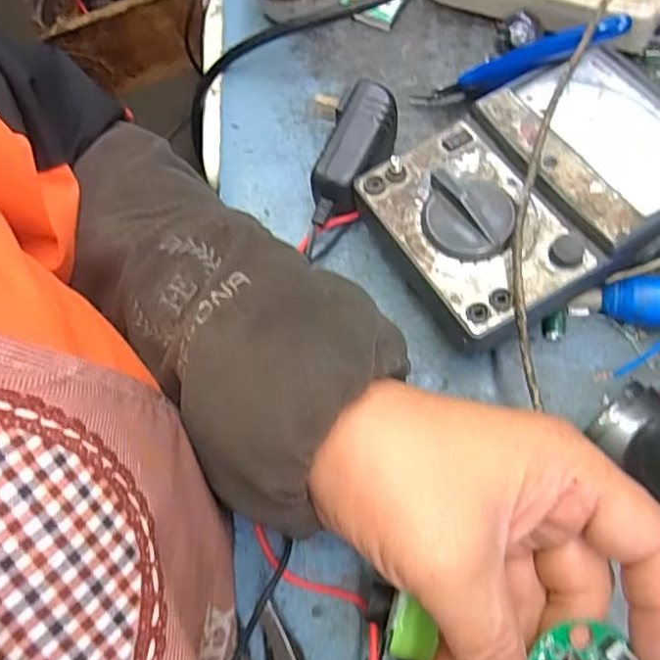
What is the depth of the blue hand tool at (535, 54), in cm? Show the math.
Opposite edges: (421, 104), (627, 17)
Physical size across the line of sight ≈ 12.7 cm
Size in pixels = √((627 − 421)² + (104 − 17)²) = 224 px
Focal length ≈ 600 px
Depth = focal length × physical size / size in pixels = 600 × 12.7 / 224 = 34.0 cm
